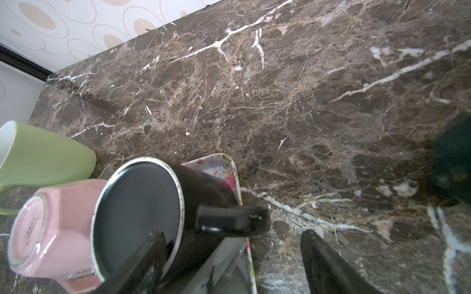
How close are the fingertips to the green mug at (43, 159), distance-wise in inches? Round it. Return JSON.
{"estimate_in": 12}
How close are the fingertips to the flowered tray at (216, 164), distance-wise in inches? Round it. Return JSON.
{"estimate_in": 5}
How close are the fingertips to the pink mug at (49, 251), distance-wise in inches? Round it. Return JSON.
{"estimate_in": 5}
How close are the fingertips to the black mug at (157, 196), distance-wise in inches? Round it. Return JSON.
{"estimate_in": 2}
